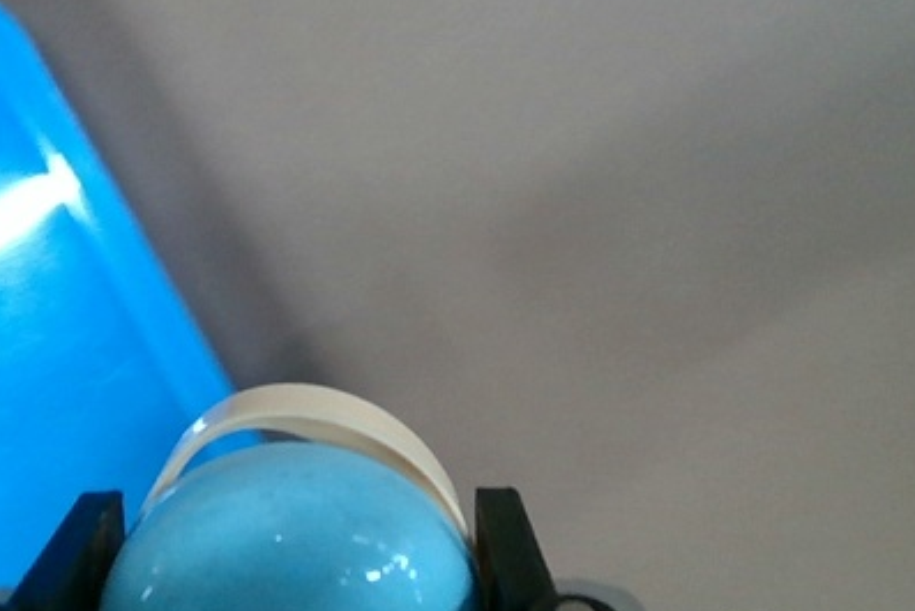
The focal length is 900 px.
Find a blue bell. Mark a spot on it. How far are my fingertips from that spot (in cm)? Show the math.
Where the fingertips would meet: pixel (296, 526), depth ≈ 16.4 cm
Blue bell: pixel (289, 568), depth ≈ 12.3 cm
Forward = object depth - fingertip depth = 12.3 - 16.4 = -4.1 cm
Right of the fingertips ≈ 0.2 cm
Down from the fingertips ≈ -0.9 cm
Total distance = sqrt(forward^2 + right^2 + down^2) = sqrt((-4.1)^2 + 0.2^2 + (-0.9)^2) = 4.2 cm
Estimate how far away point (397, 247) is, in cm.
27.4
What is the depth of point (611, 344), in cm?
27.3
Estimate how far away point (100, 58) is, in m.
0.274
